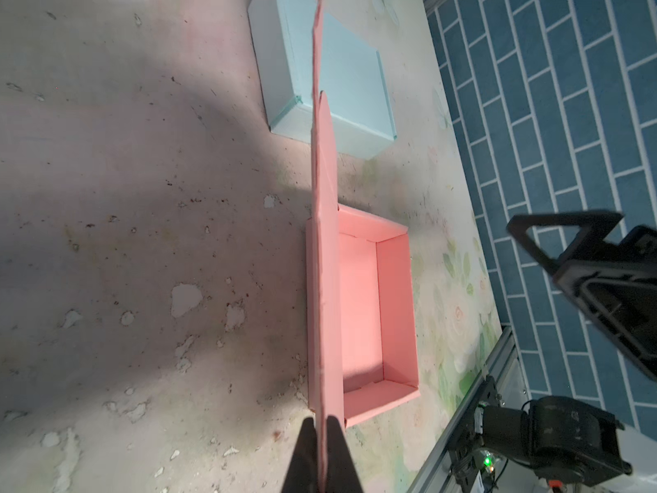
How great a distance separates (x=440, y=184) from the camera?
1.739ft

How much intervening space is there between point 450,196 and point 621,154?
0.961 feet

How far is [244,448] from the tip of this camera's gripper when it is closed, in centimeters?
12.4

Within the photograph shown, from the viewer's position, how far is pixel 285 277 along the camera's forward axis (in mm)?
232

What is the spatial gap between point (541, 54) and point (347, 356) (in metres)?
0.683

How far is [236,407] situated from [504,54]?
0.785 m

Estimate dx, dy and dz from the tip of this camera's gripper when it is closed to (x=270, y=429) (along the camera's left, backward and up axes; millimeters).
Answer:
(38, -103, -68)

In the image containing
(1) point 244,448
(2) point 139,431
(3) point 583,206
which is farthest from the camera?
(3) point 583,206

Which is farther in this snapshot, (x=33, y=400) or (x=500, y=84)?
(x=500, y=84)

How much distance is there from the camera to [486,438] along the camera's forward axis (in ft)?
1.298

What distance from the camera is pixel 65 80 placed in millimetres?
156

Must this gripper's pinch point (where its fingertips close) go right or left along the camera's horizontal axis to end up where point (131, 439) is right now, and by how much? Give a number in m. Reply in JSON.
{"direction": "left", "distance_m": 0.102}

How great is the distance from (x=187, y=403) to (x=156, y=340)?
0.041 meters

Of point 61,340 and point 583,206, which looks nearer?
point 61,340

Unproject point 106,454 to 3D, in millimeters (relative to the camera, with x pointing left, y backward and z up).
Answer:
(113, -129, -99)

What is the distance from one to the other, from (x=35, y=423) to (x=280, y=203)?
7.59 inches

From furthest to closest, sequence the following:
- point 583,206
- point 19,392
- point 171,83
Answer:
point 583,206 → point 171,83 → point 19,392

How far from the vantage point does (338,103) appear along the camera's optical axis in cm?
26.4

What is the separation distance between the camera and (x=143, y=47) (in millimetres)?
192

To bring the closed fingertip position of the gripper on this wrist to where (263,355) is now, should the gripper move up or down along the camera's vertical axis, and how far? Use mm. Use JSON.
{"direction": "down", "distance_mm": 19}

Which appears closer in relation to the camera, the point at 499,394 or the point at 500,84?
the point at 499,394

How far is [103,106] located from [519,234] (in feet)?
1.053

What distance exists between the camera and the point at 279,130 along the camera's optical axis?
0.842ft

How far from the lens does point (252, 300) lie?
0.205m

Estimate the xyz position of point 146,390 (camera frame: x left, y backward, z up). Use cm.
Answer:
(10.3, -14.7, -7.6)

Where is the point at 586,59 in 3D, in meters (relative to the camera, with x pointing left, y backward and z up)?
(-0.466, -0.549, 0.314)

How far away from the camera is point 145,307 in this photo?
15.6 cm
